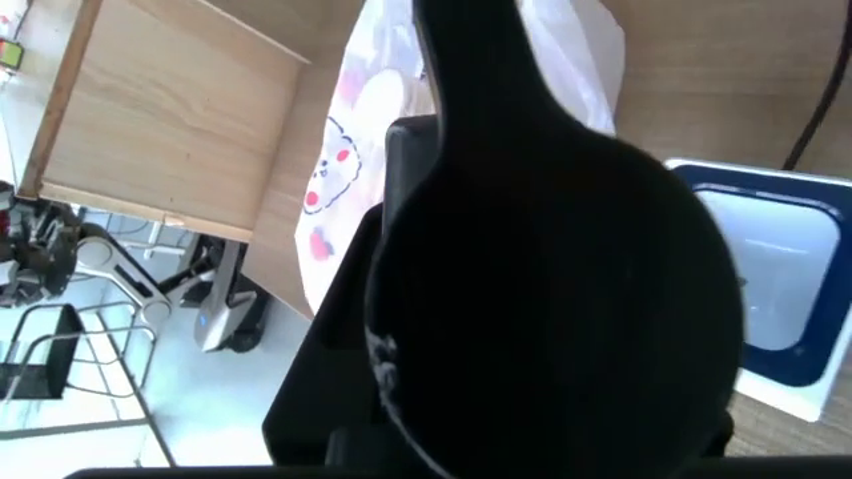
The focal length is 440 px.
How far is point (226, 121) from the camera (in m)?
0.599
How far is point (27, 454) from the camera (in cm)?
205.0
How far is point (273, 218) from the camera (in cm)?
61.0
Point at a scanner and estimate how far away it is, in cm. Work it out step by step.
Position in the image: (770, 288)
Edges: (758, 169), (758, 399)
Apparent size = 399 - 169 = 230 px
Actual size: about 10.2 cm
Distance from the camera = focal length * actual size / apparent size = 440 * 10.2 / 230 = 19.5 cm
